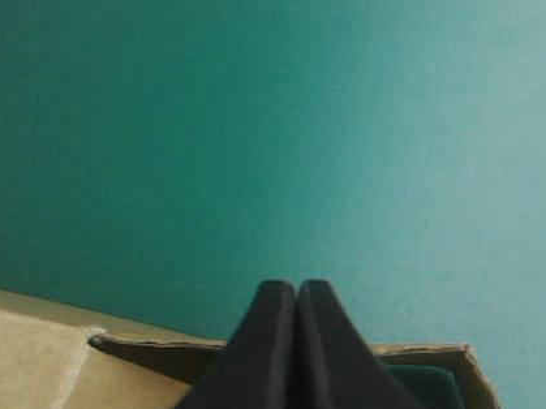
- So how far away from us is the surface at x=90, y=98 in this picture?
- 44.6 centimetres.
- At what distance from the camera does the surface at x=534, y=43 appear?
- 40.0 centimetres.
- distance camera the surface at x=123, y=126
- 43.3 centimetres.
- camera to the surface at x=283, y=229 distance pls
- 38.5 centimetres.
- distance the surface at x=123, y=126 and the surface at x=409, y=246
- 20.5 centimetres.
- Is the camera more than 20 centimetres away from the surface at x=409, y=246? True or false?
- True.
